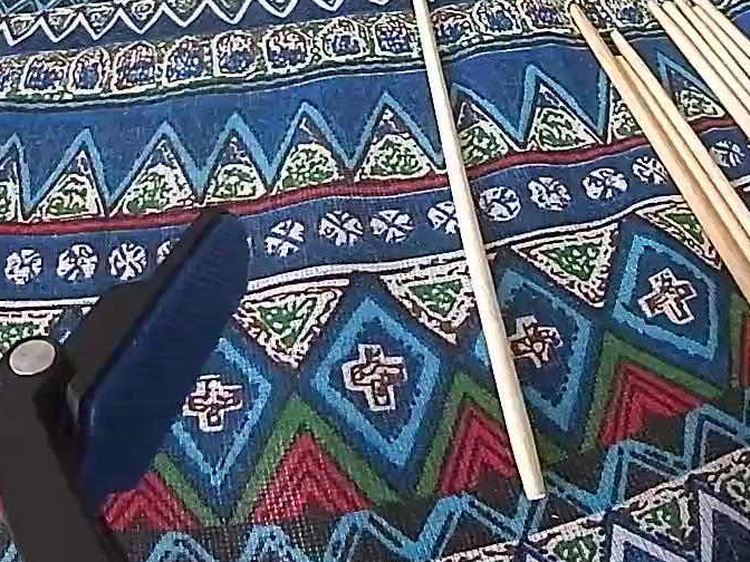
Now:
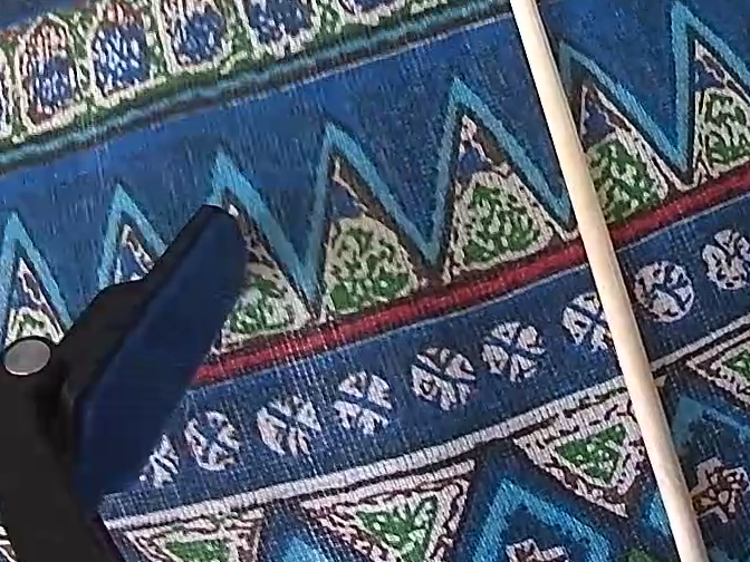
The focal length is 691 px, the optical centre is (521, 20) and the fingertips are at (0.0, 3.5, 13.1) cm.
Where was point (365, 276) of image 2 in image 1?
[306, 172]
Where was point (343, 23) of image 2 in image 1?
[323, 61]
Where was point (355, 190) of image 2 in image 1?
[312, 132]
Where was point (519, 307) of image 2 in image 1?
[400, 202]
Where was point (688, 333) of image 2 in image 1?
[513, 229]
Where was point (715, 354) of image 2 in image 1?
[534, 245]
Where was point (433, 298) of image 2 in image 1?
[346, 187]
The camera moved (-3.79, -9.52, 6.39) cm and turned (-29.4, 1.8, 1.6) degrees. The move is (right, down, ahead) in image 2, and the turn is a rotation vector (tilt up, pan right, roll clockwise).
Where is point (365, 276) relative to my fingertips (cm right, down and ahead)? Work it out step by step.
Match in image 1: (306, 172)
Lens distortion: large, but it mostly cancels out here
Corrected for the turn = (306, 172) rotated by (29.4, -1.8, -1.6) degrees = (277, -185)
Shift in y = -185 - 276 = -461 px
Pixels from centre = -185 - 20 = -205 px
Depth = (focal length * move down - pixels from centre * move ahead) / shift = (691 * (-9.52) - (-205) * 6.39) / (-461) = (-6578.32 - (-1309.95)) / (-461) = -5268.37 / (-461) = 11.4 cm
Right of the camera ~ -2.8 cm
Down from the camera ~ 4.5 cm
Offset = (right, down, depth) - fingertips = (-2.8, 4.5, 11.4) - (0.0, 3.5, 13.1) = (-2.8, 1.0, -1.7) cm
Would closing now pinch that exact spot? maybe
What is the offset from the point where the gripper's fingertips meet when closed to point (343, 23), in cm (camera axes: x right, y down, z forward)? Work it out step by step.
Match in image 1: (323, 61)
Lens distortion: small
Corrected for the turn = (323, 61) rotated by (29.4, -1.8, -1.6) degrees = (272, -312)
Shift in y = -312 - 23 = -335 px
Pixels from centre = -312 - 20 = -332 px
Depth = (focal length * move down - pixels from centre * move ahead) / shift = (691 * (-9.52) - (-332) * 6.39) / (-335) = (-6578.32 - (-2121.48)) / (-335) = -4456.84 / (-335) = 13.3 cm
Right of the camera = (x - centre x) * depth / focal length = (343 - 521) * 13.3 / 691 = -3.4 cm
Down from the camera = (y - centre y) * depth / focal length = (23 - 20) * 13.3 / 691 = 0.1 cm
Offset = (right, down, depth) - fingertips = (-3.4, 0.1, 13.3) - (0.0, 3.5, 13.1) = (-3.4, -3.4, 0.2) cm
Would closing now pinch that exact spot? no
